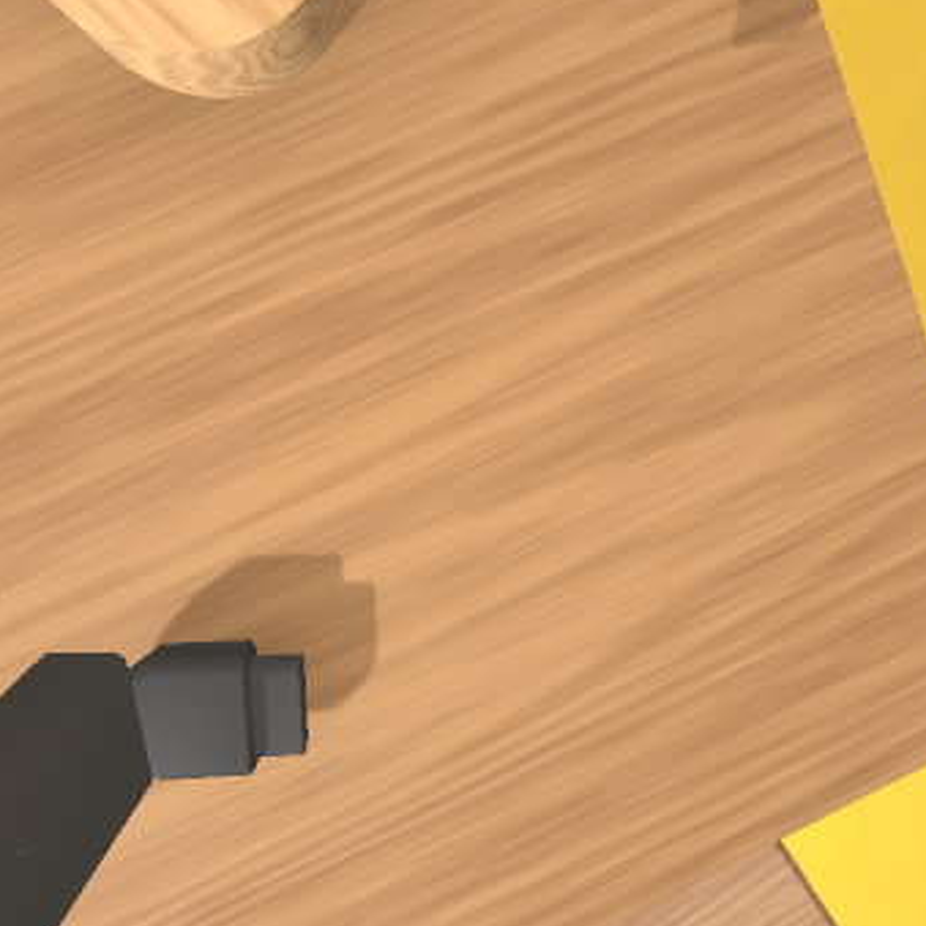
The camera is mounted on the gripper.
Give the along-axis distance from the fingertip plane to pixel x=361, y=585.
1. 0.106 meters
2. 0.072 meters
=> 2
What's the approach distance from the fingertips to the plug at x=219, y=708?
1. 0.100 meters
2. 0.052 meters
=> 2
how far forward must the claw go to be level with pixel x=391, y=514
1. 0.075 meters
2. 0.047 meters
=> 1
For the next grasp on the plug at x=219, y=708, shift left or shift right?
1. right
2. left
=> 2
right of the claw: pixel x=391, y=514?
1. Yes
2. No
=> 2
